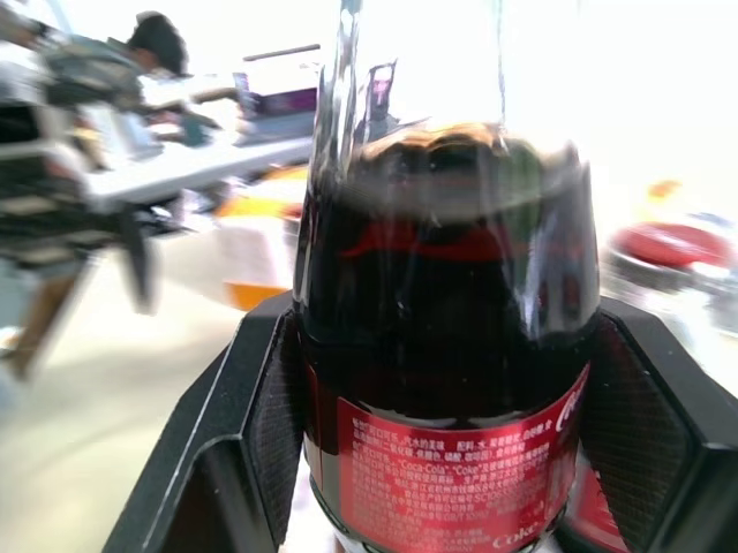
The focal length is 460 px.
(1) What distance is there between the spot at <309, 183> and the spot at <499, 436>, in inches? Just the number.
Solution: 1.8
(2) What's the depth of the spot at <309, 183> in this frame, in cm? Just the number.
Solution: 7.1
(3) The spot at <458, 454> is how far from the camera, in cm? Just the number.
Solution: 6.4
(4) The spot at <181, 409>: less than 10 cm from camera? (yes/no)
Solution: Yes.
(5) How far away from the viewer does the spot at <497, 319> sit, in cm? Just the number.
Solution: 6.0
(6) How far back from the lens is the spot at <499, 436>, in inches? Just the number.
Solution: 2.5
